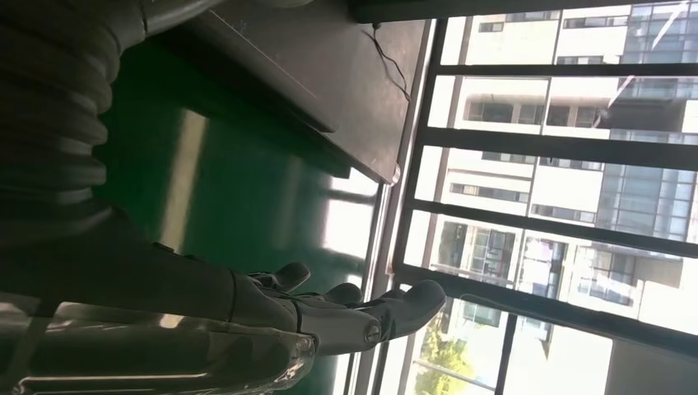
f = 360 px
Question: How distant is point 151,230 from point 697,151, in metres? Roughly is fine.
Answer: I'd say 2.34 m.

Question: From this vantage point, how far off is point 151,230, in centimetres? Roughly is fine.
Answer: Depth: 30 cm.

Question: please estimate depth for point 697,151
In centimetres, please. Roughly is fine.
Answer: Its depth is about 170 cm.

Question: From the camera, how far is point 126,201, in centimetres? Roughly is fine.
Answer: I'd say 28 cm.

